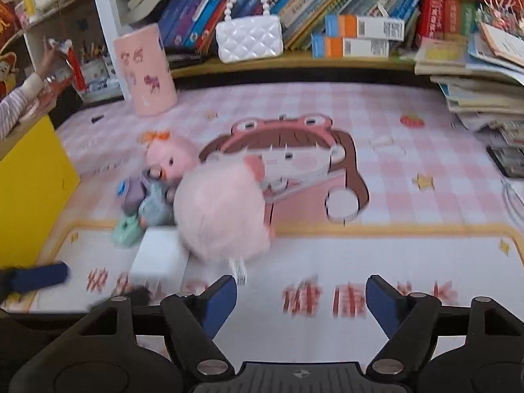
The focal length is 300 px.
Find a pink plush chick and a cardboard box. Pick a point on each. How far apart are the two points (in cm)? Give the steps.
Pink plush chick: at (220, 204), depth ≈ 19.5 cm
Cardboard box: at (42, 186), depth ≈ 27.1 cm
Gap across the image ≈ 27.2 cm
Depth gap = 27.1 - 19.5 = 7.6 cm
Distance = √(gap across the image² + depth gap²) = √(27.2² + 7.6²) = 28.2 cm
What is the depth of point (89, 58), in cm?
64.7
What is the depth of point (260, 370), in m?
0.055
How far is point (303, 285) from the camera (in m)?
0.224
